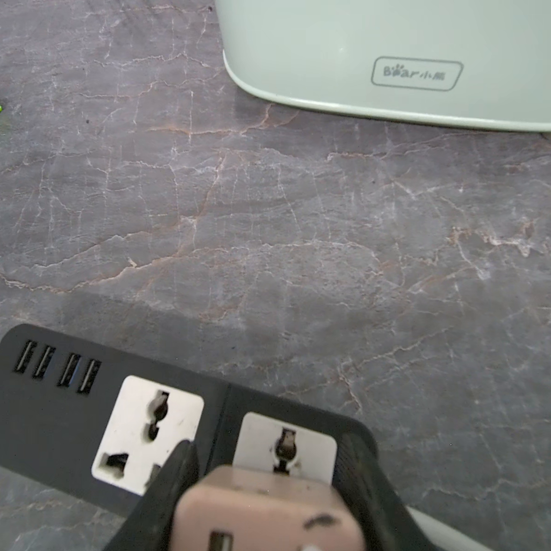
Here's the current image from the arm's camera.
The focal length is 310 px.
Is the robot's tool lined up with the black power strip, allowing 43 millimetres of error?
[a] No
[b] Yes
a
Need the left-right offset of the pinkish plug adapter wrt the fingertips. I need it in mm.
Left 3 millimetres
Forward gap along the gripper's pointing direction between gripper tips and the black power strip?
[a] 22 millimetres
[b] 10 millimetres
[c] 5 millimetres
a
